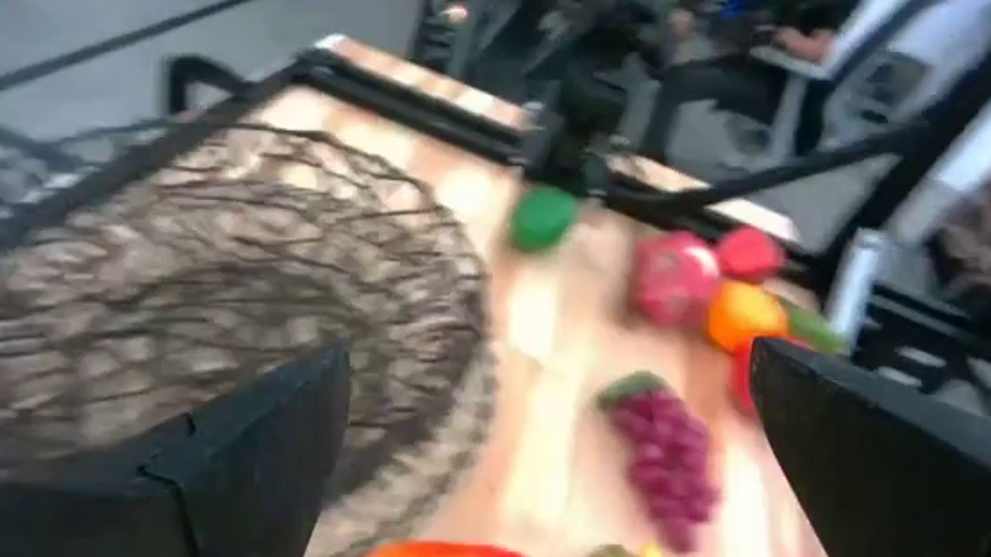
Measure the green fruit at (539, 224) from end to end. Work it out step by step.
Actual size ≈ 7.4 cm
Edge pixels: (527, 251), (557, 190)
Size in pixels = sqrt((557 - 527)^2 + (251 - 190)^2) = 68 px
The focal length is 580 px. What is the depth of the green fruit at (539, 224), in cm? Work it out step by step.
Distance = focal length * actual size / size in pixels = 580 * 7.4 / 68 = 63.1 cm
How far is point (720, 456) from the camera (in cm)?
49.1
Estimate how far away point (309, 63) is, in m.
0.757
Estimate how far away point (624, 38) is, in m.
0.419
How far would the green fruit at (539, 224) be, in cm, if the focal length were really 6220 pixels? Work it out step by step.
Distance = focal length * actual size / size in pixels = 6220 * 7.4 / 68 = 676.9 cm
